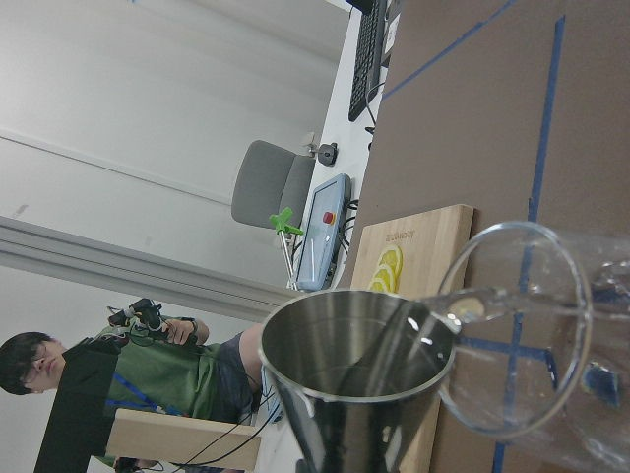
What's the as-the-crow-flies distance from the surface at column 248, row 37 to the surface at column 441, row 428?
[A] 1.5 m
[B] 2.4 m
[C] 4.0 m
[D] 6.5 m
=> [B]
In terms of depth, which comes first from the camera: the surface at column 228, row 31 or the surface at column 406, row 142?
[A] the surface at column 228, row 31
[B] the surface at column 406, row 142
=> [B]
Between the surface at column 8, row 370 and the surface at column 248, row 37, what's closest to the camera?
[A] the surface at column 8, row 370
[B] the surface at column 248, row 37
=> [A]
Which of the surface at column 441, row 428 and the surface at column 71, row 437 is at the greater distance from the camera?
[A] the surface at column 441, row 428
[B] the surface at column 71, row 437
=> [B]
